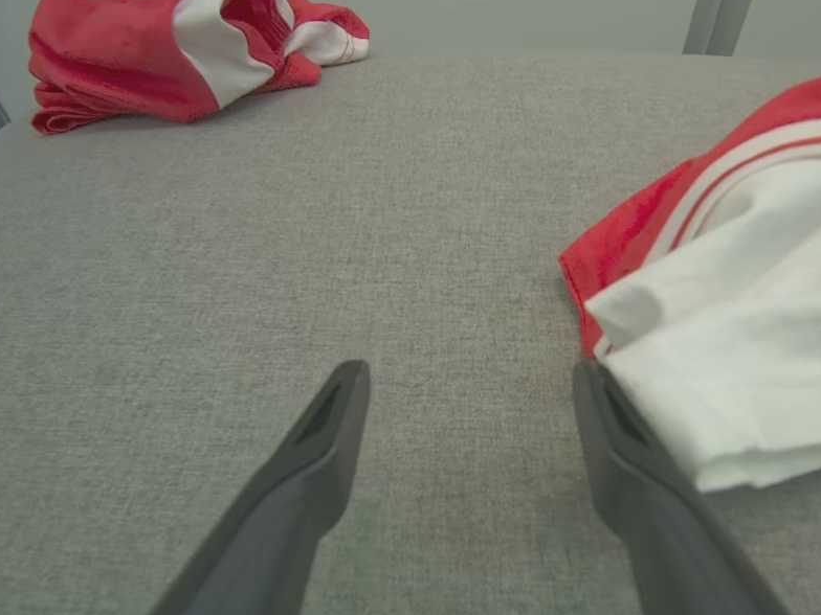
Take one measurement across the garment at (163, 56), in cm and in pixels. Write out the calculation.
Actual span ≈ 18.7 cm
Opposite edges: (29, 62), (368, 49)
Span in the image = √((368 - 29)² + (62 - 49)²) = 339 px
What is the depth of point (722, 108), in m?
0.269
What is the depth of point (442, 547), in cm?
12.5
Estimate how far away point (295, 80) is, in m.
0.288
